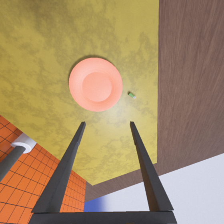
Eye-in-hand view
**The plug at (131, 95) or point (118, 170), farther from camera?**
Point (118, 170)

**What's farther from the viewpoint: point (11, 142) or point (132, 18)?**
Point (11, 142)

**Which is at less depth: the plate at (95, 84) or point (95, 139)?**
The plate at (95, 84)

